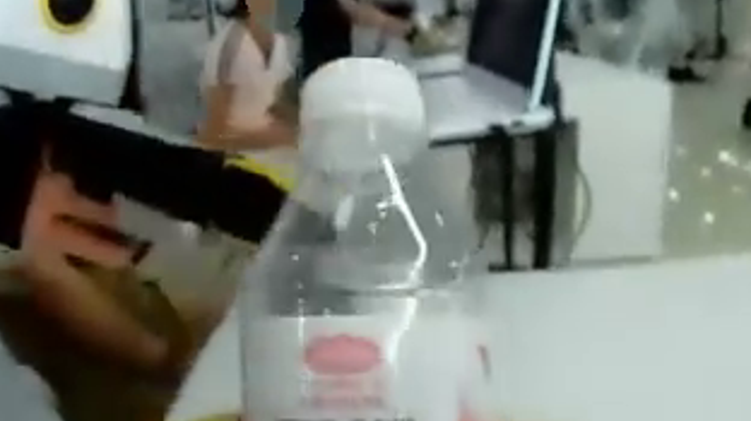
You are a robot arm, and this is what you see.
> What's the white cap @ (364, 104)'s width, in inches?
About 1.2 inches, judging by the image.
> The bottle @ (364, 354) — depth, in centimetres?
8.6 centimetres.
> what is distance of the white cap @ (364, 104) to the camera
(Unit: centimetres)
12.0 centimetres from the camera.
